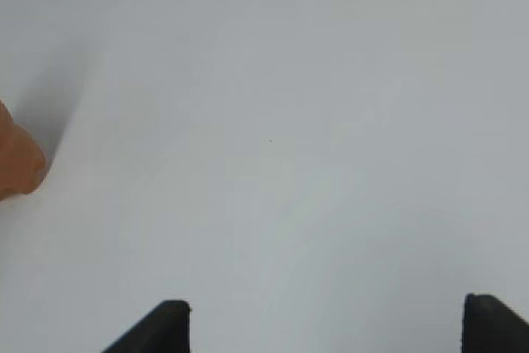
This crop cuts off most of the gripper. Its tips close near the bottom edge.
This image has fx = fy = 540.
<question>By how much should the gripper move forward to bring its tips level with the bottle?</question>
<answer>Approx. 0.291 m.</answer>
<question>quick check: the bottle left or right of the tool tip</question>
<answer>My answer: left.</answer>
